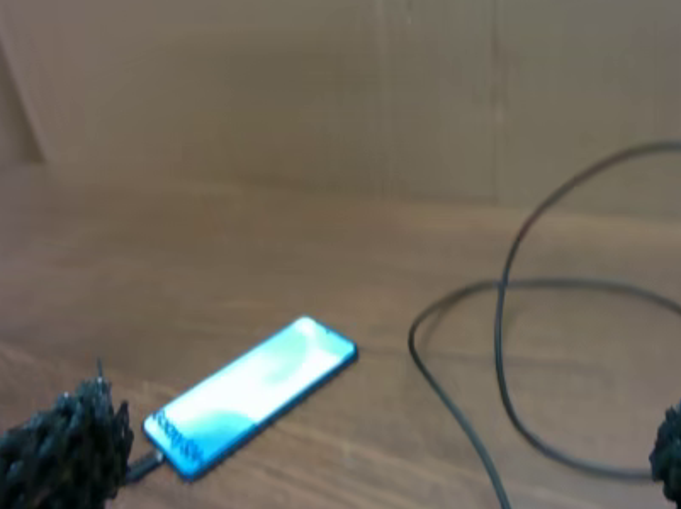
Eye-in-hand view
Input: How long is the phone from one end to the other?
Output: The longest visible dimension of the phone is 15.6 cm.
